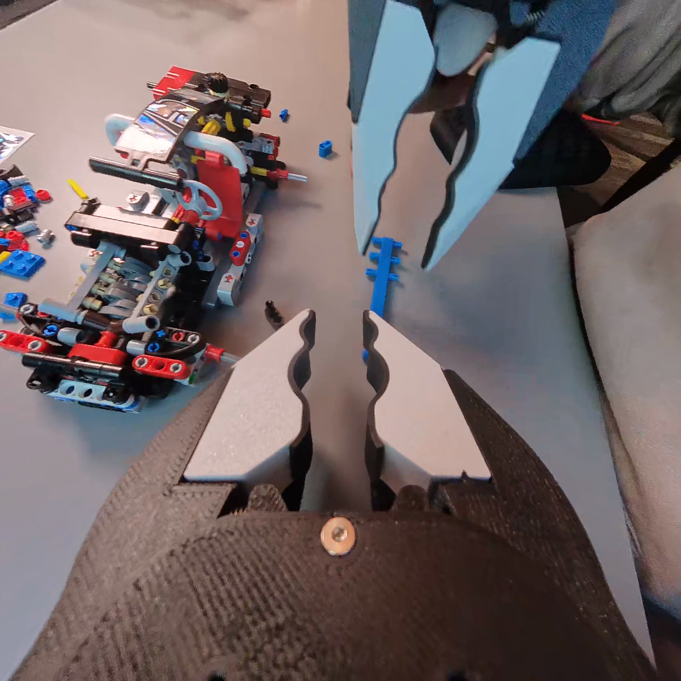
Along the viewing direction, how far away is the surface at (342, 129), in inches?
I'd estimate 11.2 inches.
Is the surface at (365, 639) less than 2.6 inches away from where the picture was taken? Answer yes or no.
Yes
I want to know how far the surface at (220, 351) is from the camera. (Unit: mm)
150 millimetres or so.
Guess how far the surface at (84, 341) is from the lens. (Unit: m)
The surface at (84, 341) sits about 0.136 metres away.
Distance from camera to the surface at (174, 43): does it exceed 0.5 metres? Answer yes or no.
No
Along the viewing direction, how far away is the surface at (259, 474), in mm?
It's roughly 64 millimetres from the lens.
